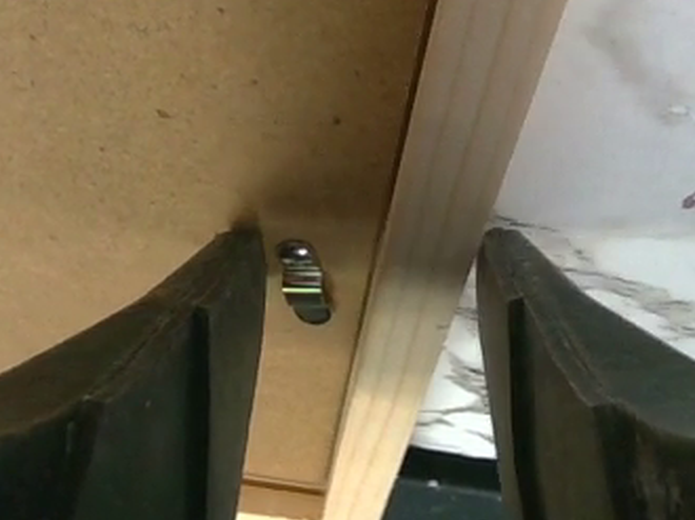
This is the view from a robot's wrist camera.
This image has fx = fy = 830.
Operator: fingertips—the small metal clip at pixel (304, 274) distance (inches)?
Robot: 0.7 inches
